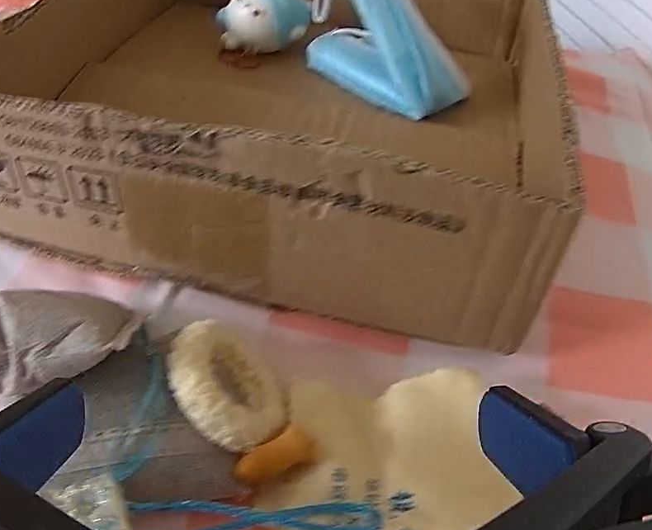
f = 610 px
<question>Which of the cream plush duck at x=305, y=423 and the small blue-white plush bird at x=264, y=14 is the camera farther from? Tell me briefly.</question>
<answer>I'd go with the small blue-white plush bird.</answer>
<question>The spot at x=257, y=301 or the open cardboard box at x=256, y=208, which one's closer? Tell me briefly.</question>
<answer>Looks like the open cardboard box at x=256, y=208.</answer>
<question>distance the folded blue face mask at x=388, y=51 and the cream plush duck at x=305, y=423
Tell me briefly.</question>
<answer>Best guess: 0.193 metres.</answer>
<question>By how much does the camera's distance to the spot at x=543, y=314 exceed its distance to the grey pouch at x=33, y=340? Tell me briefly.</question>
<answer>Close to 0.076 metres.</answer>
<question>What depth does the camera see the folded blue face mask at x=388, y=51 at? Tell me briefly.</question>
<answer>It's 0.298 metres away.</answer>
